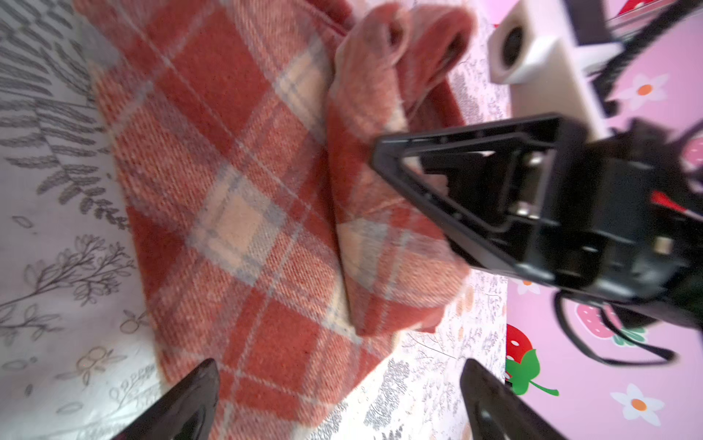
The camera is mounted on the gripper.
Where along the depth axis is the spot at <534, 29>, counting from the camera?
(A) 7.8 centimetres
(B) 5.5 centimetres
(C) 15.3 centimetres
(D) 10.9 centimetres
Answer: (D)
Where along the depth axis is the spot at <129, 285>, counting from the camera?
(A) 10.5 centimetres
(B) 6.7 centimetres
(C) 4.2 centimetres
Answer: (A)
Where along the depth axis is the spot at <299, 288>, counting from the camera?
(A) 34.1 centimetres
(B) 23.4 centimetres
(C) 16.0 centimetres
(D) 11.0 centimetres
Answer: (C)
